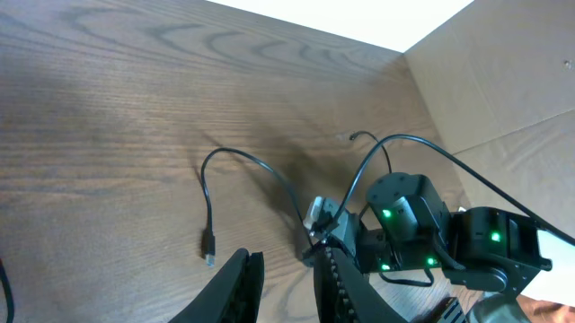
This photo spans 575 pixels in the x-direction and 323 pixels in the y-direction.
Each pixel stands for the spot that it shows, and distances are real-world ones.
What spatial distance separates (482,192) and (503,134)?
0.628 feet

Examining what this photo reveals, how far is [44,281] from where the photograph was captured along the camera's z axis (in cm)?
28.6

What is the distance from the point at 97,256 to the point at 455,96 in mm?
1036

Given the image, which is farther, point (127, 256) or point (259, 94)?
point (259, 94)

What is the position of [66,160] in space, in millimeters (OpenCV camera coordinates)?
(-257, -2, 332)

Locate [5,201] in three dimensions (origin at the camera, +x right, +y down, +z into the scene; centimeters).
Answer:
(-28.5, 4.0, 29.0)

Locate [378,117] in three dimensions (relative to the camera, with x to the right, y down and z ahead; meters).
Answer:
(0.242, -0.122, 0.795)

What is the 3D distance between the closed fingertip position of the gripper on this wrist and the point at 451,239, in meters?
0.30

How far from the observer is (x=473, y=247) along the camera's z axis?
0.30 metres

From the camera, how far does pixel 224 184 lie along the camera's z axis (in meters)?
0.44

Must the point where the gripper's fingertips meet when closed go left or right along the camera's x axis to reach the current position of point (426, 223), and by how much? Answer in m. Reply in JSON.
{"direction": "right", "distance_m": 0.149}

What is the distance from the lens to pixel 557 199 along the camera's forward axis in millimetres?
791

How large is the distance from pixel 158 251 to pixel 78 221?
0.09 m

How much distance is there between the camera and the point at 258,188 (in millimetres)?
478

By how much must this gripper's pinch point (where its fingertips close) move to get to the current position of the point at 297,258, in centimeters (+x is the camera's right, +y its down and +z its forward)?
(1.4, 12.4, 38.0)

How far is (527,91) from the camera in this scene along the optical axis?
808 millimetres

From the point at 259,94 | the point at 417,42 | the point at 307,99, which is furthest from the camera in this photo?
the point at 417,42

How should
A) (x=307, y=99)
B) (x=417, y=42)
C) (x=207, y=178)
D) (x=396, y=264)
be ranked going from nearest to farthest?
1. (x=396, y=264)
2. (x=207, y=178)
3. (x=307, y=99)
4. (x=417, y=42)

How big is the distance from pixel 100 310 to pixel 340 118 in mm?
562

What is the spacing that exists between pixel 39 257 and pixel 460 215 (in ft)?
1.52

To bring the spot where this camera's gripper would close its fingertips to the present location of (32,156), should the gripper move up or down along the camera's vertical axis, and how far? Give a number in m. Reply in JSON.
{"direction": "up", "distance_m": 0.040}

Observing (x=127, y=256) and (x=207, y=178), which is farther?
(x=207, y=178)

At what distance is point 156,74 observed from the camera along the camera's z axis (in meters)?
0.44

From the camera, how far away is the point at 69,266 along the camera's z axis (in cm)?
30.2

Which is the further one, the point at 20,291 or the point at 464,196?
the point at 464,196

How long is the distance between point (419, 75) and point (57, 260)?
43.07 inches

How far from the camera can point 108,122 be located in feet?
1.23
